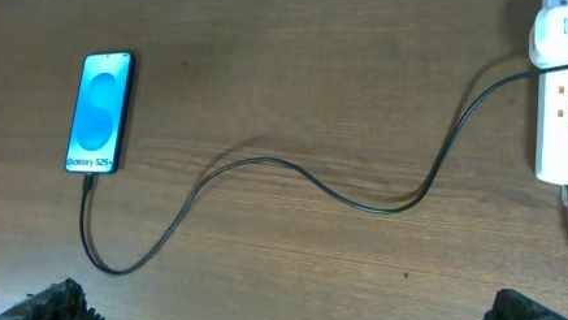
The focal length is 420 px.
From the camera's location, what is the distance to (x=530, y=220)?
38.5 cm

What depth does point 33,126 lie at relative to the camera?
0.57 m

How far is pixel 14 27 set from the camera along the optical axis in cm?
62.5

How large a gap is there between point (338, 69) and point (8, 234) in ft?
1.52

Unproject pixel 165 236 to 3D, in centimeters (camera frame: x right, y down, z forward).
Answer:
(-13.3, 8.6, 48.1)

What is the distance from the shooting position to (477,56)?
430mm

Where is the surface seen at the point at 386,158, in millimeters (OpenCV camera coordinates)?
(106, -2, 433)

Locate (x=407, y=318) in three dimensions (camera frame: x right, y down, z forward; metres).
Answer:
(0.117, 0.149, 0.397)

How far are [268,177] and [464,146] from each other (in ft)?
0.67

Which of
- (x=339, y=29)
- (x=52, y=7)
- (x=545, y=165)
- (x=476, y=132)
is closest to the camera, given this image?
(x=545, y=165)

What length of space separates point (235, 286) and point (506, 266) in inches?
10.43

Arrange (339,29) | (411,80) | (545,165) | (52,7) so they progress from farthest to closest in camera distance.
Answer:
(52,7)
(339,29)
(411,80)
(545,165)

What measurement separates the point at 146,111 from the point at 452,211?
0.37m

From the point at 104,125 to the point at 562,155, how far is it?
499 mm

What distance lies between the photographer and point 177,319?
45.7 cm

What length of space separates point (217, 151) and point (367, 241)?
0.20m

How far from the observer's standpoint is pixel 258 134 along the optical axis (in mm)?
478

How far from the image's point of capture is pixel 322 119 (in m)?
0.46

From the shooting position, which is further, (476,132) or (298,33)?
(298,33)

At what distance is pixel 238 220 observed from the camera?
46.2 cm

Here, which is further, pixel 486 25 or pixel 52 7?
pixel 52 7

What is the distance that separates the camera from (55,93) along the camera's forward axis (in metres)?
0.57

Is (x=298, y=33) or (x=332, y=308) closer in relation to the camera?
(x=332, y=308)
